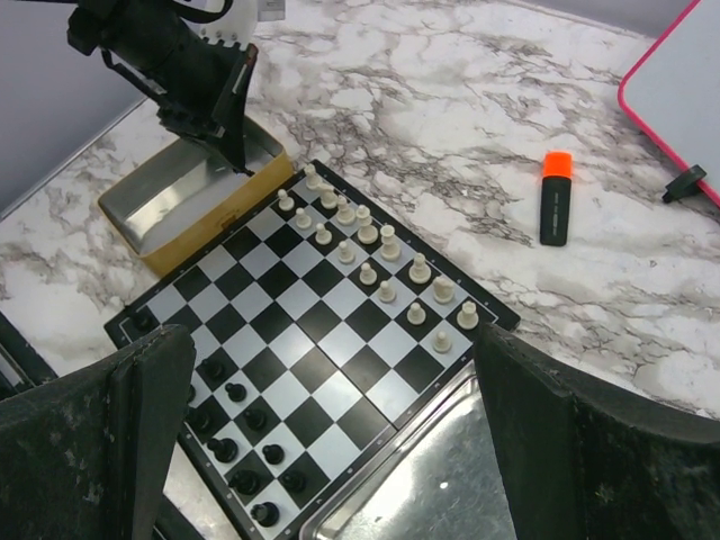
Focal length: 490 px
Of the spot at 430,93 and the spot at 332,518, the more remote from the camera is the spot at 430,93.
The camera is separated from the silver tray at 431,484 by 0.37 meters.
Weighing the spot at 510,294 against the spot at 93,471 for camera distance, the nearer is the spot at 93,471.
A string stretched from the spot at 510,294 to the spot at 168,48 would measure 0.35 meters.
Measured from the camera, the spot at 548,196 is 0.48 meters away.
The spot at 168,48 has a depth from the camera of 0.37 meters.
